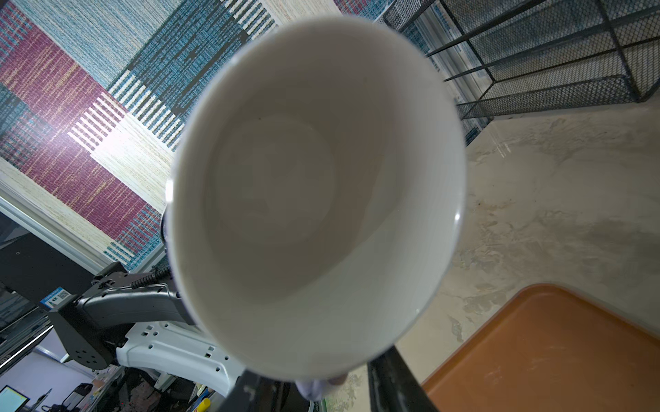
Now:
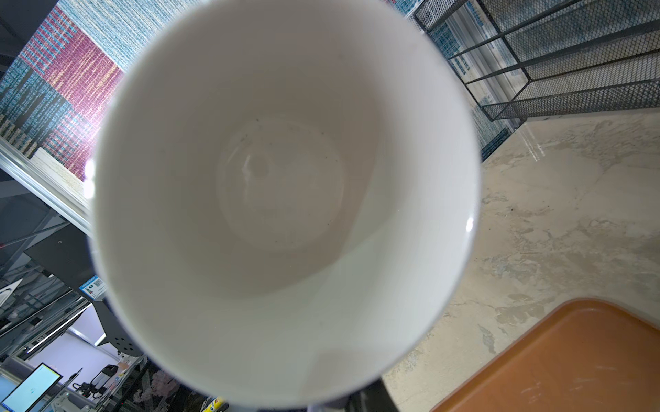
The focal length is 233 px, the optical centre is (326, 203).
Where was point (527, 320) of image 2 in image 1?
[491, 308]
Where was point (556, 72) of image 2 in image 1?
[516, 73]
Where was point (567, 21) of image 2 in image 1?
[522, 26]
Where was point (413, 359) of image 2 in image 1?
hidden
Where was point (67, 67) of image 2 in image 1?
[22, 65]
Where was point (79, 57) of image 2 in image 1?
[35, 55]
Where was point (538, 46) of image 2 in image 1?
[499, 49]
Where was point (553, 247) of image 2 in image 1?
[514, 237]
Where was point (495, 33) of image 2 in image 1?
[460, 36]
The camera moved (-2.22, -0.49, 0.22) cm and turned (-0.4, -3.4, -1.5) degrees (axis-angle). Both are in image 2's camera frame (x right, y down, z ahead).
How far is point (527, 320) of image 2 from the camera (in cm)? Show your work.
Match in image 1: (491, 308)
Lens distortion: small
Corrected for the turn = (491, 308) rotated by (0.4, 3.4, 1.5) degrees = (509, 315)
Disparity in x = 509 − 527 = -18 px
Pixels from centre = 509 − 326 = 183 px
Depth = (focal length × move right − pixels from centre × move ahead) / disparity = (233 × (-2.22) − 183 × 0.22) / (-18) = (-517.26 − 40.26) / (-18) = -557.52 / (-18) = 31.0 cm
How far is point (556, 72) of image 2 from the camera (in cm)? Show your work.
Match in image 1: (516, 73)
Lens distortion: small, but non-square pixels can throw off triangulation
Depth by eye ≈ 49.2 cm
